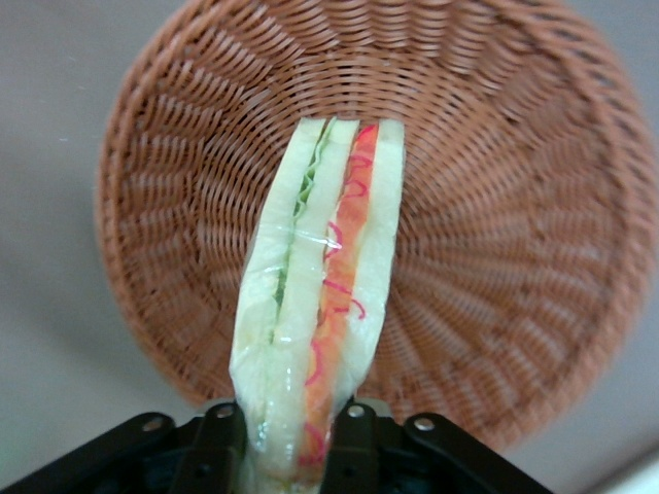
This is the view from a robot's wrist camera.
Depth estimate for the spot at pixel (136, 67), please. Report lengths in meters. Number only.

0.196

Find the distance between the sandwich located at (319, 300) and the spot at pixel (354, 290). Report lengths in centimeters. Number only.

1.3

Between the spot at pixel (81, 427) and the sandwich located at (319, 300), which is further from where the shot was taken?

spot at pixel (81, 427)

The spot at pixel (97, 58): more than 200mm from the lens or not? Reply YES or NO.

YES

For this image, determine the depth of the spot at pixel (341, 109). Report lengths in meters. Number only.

0.229

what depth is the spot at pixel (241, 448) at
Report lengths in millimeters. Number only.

109

